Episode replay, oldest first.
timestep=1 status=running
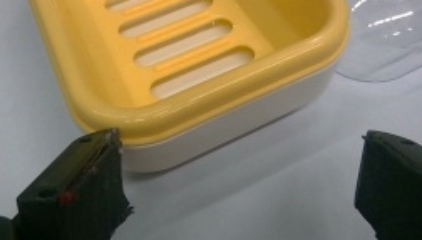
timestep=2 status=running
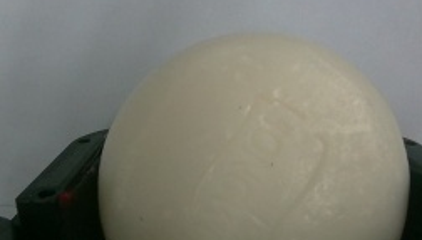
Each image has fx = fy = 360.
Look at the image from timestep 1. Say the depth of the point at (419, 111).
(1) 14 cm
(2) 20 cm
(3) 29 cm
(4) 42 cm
1
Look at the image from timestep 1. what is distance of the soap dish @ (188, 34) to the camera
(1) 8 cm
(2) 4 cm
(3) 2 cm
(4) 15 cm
4
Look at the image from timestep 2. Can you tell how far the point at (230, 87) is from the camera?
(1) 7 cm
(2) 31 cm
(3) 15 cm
1
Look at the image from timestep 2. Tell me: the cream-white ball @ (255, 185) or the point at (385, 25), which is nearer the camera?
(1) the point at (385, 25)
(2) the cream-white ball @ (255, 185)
2
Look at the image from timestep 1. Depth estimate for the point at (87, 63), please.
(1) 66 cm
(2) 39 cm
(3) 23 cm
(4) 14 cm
4
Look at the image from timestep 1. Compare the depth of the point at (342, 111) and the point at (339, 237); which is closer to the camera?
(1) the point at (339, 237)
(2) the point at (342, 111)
1
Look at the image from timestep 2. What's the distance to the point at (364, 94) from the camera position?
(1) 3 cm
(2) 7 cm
2
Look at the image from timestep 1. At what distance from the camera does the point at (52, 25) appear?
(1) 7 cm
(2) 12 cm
2
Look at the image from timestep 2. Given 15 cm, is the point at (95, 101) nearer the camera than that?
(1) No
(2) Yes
2
